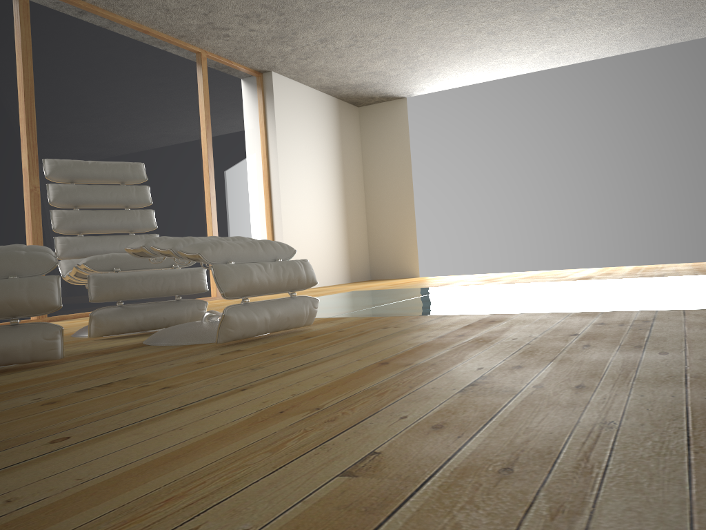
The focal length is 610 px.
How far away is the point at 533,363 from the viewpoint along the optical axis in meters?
1.48

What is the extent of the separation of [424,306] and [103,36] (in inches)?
138

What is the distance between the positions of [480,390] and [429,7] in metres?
4.80

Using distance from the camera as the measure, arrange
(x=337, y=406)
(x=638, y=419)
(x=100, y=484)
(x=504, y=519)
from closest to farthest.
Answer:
(x=504, y=519) < (x=100, y=484) < (x=638, y=419) < (x=337, y=406)

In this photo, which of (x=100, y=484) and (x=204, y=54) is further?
(x=204, y=54)

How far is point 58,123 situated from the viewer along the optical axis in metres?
4.52

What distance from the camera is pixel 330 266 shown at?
7.63 m

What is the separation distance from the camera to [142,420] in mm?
1172

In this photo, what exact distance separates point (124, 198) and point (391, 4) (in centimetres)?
298

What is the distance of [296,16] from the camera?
5.36 meters

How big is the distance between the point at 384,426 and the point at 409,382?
0.35 metres

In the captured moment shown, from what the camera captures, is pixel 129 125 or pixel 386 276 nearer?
pixel 129 125

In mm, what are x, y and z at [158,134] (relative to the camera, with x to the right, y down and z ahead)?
(-1721, -987, 5401)

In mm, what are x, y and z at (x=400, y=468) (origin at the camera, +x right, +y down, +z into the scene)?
(63, 292, 802)

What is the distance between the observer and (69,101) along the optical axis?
182 inches

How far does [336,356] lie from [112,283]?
142 centimetres

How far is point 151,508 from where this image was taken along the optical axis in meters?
0.72

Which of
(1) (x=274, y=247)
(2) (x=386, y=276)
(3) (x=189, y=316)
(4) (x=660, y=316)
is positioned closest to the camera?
(4) (x=660, y=316)

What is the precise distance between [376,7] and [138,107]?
221cm

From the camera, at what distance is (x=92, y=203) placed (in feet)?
11.3

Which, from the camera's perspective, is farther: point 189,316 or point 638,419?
point 189,316

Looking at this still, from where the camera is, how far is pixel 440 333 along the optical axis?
7.10ft

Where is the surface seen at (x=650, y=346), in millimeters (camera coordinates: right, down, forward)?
(782, 261, 1606)
